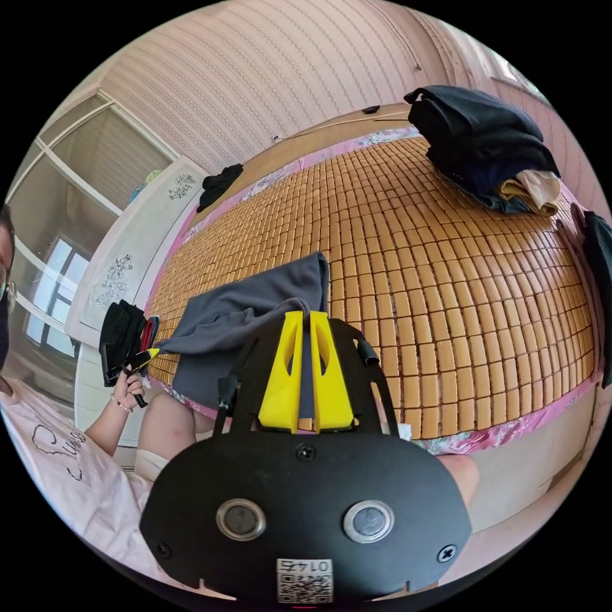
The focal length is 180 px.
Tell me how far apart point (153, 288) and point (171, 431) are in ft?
3.345

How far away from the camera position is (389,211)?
0.303 metres

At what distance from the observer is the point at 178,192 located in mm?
1122

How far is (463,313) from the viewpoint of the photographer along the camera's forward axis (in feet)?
0.592

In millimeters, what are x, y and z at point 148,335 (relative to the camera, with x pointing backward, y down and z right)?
(-594, 103, -690)

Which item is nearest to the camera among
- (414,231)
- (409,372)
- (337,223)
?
(409,372)

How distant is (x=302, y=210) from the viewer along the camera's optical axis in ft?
1.450

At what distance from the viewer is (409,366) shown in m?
0.194

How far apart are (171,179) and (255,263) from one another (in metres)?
1.634

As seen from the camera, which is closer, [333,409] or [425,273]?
[333,409]

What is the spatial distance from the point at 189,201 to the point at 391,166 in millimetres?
1664

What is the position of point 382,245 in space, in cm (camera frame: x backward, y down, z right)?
(-27.8, -11.4, 12.9)

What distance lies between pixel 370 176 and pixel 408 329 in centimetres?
41.7

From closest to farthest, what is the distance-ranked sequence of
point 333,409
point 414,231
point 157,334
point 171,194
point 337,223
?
point 333,409, point 414,231, point 337,223, point 157,334, point 171,194

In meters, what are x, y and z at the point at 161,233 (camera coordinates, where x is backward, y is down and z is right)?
(-1.022, -0.595, -1.115)

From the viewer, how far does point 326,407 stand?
0.062 m

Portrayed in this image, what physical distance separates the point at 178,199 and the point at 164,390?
1544 millimetres

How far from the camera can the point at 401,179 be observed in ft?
1.063

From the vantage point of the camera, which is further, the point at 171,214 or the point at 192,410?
the point at 171,214

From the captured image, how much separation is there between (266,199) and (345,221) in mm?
432

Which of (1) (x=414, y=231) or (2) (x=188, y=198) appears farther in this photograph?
(2) (x=188, y=198)

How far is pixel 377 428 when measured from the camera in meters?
0.054

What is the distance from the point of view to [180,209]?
3.793 feet
